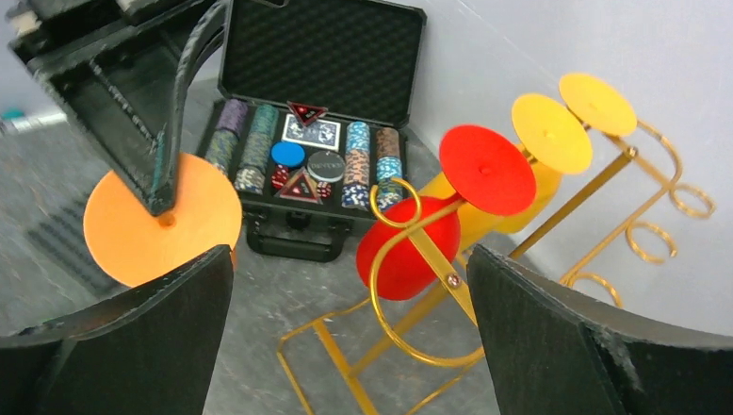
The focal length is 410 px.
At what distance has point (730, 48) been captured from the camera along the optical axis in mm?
428

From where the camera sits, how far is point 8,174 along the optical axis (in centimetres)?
56.4

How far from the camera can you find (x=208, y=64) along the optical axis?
2.683 feet

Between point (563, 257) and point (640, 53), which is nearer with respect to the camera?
point (640, 53)

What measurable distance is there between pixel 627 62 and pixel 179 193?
0.54m

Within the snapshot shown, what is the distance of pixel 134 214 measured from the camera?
0.21 metres

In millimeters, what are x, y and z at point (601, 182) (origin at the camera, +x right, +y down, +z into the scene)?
(217, -23, 382)

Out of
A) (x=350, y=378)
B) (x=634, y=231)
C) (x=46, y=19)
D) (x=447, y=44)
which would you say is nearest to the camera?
(x=46, y=19)

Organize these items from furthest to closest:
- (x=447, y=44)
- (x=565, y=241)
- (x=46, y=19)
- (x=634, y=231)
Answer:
(x=447, y=44), (x=565, y=241), (x=634, y=231), (x=46, y=19)

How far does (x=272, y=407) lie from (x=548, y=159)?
40.2 cm

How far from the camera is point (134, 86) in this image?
8.11 inches

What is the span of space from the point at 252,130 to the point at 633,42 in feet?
1.71

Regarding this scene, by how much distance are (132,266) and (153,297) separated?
0.13 meters

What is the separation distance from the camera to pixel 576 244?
0.65 m

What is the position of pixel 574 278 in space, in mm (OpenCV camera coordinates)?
(132, 45, 263)

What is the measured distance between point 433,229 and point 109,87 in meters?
0.24

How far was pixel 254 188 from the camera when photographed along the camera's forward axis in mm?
567

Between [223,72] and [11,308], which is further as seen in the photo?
[223,72]

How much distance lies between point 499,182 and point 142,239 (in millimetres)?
222

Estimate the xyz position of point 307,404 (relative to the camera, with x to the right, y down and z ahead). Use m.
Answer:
(-0.071, 0.235, 0.483)

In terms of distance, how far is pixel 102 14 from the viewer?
7.48 inches

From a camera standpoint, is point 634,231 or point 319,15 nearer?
point 634,231

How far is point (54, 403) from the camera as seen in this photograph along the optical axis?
2.34 inches
